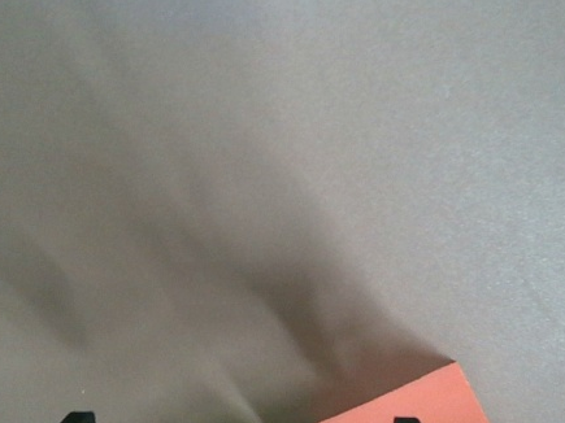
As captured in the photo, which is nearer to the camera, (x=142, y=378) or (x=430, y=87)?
(x=430, y=87)

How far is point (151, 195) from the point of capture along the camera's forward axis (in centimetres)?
18.2

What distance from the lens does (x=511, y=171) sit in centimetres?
17.1

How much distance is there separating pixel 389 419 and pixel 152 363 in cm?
9.2

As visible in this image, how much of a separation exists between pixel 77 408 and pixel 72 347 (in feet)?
0.089

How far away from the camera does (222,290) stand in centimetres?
18.6

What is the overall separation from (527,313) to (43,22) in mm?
197

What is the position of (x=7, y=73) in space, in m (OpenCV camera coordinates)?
(-0.096, -0.048, 0.178)

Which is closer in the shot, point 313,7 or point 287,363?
point 313,7

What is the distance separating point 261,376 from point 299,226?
6.1cm

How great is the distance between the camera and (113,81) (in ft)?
0.576

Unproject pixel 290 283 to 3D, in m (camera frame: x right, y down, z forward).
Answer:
(0.003, 0.027, 0.183)

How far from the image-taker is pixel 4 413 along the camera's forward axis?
0.202 meters

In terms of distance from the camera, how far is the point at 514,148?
6.70 inches

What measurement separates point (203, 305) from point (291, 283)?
0.035m

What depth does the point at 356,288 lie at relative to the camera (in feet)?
0.597

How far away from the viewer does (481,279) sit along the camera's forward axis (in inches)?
7.02

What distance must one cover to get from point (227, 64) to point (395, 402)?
0.134 metres

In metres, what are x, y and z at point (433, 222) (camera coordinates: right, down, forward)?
(0.053, 0.004, 0.176)

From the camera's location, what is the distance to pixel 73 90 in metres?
0.177
